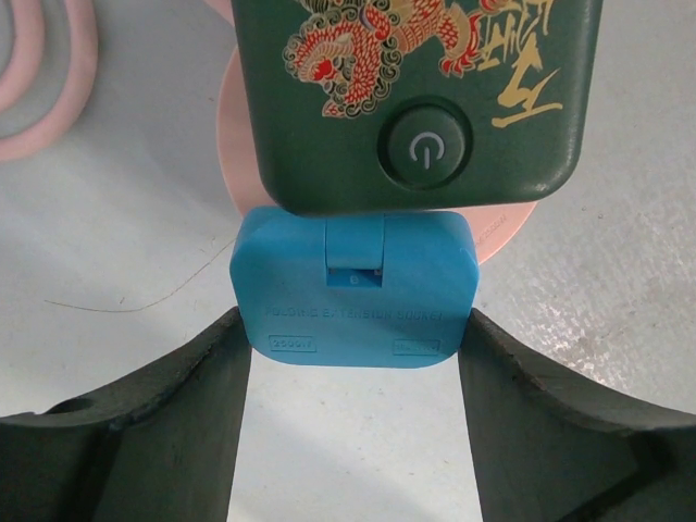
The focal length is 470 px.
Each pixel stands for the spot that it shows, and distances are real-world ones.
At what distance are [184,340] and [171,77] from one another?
0.107 metres

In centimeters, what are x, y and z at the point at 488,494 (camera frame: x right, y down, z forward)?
(3.3, 5.5, 10.8)

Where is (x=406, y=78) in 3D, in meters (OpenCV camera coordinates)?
(0.009, -0.028, 0.072)

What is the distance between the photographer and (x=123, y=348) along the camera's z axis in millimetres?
205

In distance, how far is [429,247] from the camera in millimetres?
115

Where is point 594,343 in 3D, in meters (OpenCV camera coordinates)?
(0.115, 0.038, 0.213)

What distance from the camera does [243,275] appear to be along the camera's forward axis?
0.391ft

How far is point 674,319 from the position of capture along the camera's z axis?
0.208 metres

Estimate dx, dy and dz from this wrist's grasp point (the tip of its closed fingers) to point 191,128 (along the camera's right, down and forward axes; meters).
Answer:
(-0.056, -0.063, 0.012)

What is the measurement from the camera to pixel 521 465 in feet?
0.280

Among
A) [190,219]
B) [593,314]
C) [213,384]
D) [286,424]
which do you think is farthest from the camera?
[286,424]

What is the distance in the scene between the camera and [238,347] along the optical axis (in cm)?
12.4

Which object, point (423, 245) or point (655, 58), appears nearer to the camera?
point (423, 245)

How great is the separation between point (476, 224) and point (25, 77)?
0.493ft

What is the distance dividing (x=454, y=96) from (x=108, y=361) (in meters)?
0.194

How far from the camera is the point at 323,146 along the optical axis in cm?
7.7

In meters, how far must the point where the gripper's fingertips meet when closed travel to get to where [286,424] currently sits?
0.108

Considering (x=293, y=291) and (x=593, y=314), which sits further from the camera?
(x=593, y=314)

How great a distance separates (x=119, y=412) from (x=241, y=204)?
0.281ft

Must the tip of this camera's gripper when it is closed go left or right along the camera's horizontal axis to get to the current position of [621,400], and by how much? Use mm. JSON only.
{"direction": "right", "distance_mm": 41}

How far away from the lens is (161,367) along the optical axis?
9.6 cm

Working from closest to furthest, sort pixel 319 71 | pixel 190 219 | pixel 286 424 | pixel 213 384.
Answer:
1. pixel 319 71
2. pixel 213 384
3. pixel 190 219
4. pixel 286 424

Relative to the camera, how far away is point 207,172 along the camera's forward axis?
6.65 inches

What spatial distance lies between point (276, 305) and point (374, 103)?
0.066 meters

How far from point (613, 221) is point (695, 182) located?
33 mm

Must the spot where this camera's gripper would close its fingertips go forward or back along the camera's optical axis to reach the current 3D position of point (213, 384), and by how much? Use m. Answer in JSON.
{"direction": "back", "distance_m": 0.047}

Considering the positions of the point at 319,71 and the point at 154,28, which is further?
the point at 154,28
